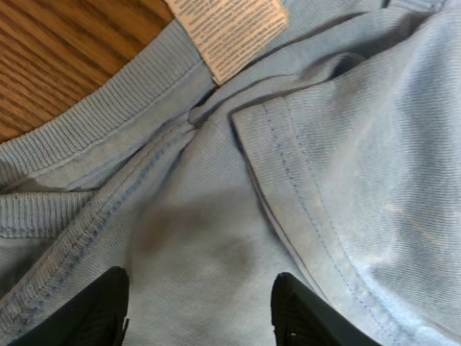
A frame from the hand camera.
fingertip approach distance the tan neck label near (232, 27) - 35 millimetres
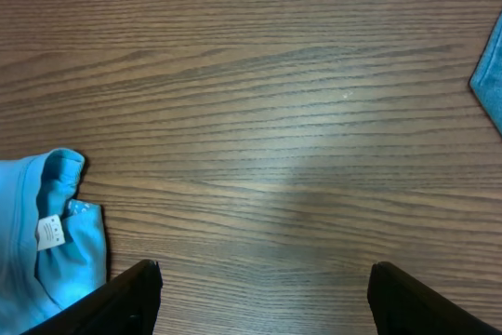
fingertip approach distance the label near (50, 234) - 148 millimetres
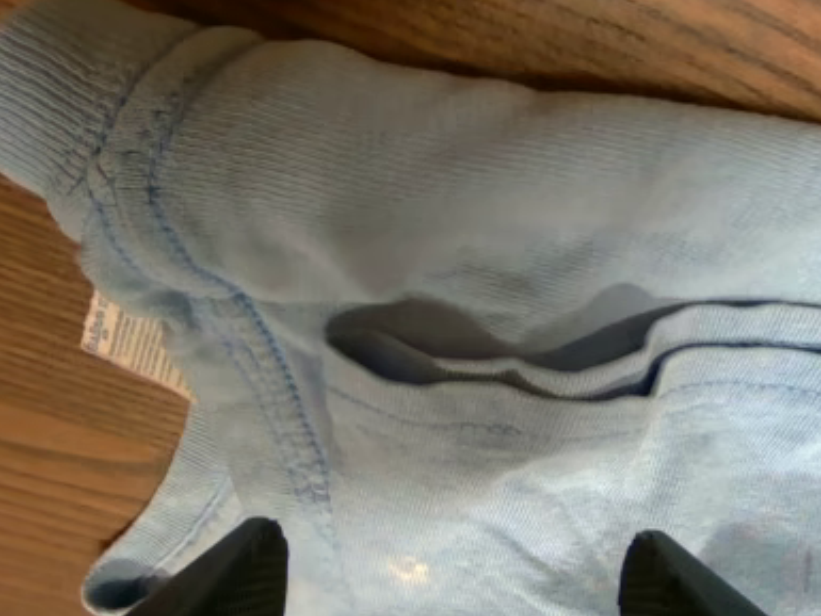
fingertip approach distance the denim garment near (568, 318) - 41 millimetres
